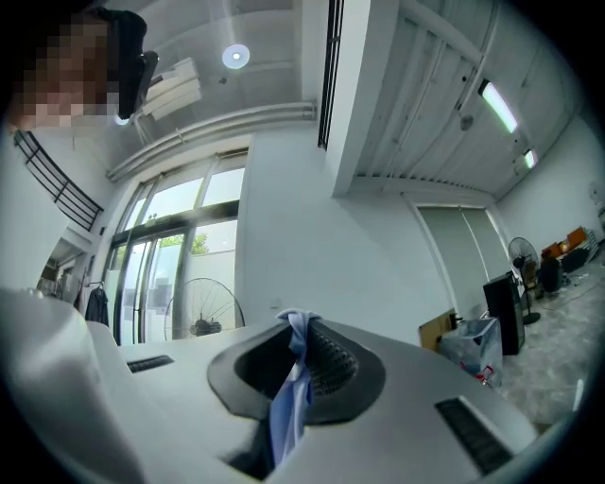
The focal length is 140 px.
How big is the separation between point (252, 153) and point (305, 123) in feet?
5.326

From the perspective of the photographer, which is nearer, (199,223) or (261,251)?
(261,251)

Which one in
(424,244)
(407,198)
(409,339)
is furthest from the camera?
(407,198)

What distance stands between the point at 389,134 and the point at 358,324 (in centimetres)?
205.0

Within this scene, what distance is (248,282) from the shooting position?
4.259 feet

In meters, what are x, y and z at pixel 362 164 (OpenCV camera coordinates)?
(0.804, -1.085, 1.645)

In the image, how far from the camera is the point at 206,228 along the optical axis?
1.976 metres

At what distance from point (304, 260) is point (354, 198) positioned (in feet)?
3.583

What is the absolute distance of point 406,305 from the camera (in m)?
1.217

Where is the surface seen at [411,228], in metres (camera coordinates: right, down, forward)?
(1.472, -0.243, 1.627)

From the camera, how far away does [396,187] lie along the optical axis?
180.4 centimetres

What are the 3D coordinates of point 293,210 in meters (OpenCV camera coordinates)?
(-0.092, -0.426, 1.652)

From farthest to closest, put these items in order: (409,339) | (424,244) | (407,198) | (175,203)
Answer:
1. (175,203)
2. (407,198)
3. (424,244)
4. (409,339)

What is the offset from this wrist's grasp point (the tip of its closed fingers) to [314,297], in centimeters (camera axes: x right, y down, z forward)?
(12.5, 41.1, 115.2)

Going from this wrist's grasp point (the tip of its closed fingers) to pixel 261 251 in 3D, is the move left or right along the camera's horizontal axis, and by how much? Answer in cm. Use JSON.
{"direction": "left", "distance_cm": 40.1}

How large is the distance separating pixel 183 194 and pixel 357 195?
10.186ft

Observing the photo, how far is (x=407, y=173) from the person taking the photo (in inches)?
69.67

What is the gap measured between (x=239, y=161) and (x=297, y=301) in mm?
3100

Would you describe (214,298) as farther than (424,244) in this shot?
No

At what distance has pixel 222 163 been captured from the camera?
2.743m

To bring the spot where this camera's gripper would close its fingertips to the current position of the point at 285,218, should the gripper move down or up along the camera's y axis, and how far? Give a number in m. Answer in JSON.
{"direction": "up", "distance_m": 0.367}

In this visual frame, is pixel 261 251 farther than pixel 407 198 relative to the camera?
No

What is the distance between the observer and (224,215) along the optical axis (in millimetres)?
2015

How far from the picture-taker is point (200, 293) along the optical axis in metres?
1.134

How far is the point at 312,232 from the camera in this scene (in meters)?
1.536

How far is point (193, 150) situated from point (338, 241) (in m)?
3.883

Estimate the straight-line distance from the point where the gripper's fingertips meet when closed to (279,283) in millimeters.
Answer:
1250
